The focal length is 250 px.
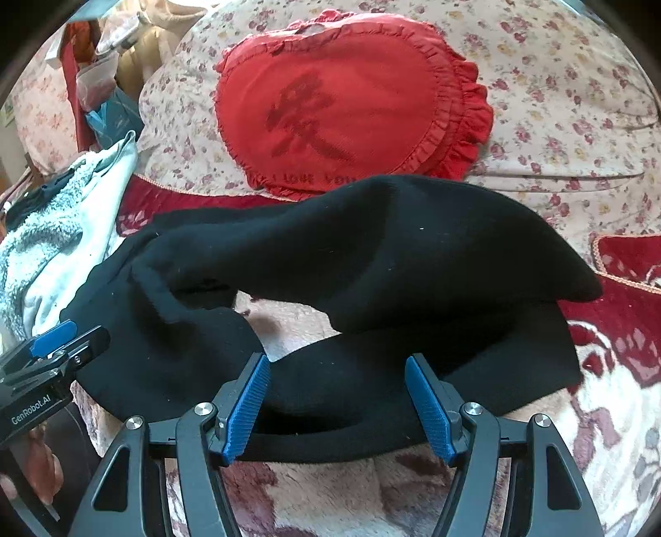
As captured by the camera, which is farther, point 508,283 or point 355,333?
point 355,333

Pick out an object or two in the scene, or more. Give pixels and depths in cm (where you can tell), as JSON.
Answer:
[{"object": "dark red patterned cover", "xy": [620, 314]}, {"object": "pants", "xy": [372, 256], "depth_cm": 15.5}]

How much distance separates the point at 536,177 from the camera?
270 mm

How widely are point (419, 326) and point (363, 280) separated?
0.151ft

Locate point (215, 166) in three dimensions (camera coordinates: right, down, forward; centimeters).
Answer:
(-26.1, -28.2, 47.6)

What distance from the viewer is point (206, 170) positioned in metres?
0.486

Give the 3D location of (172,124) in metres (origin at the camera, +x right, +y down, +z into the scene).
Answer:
(-0.434, -0.458, 0.476)

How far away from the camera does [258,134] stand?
311 mm

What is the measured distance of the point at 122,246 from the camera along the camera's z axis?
0.904 feet

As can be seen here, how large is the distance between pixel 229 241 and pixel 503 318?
0.650 feet

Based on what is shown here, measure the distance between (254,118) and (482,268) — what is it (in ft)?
1.157

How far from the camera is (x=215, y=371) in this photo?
0.464 ft

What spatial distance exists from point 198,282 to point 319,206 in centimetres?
12.0

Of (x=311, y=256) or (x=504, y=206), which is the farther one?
(x=311, y=256)

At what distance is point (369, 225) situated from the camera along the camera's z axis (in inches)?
5.99

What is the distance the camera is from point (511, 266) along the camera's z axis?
11.6 centimetres

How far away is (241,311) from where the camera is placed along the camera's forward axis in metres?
0.202

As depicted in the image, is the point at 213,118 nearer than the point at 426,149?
No
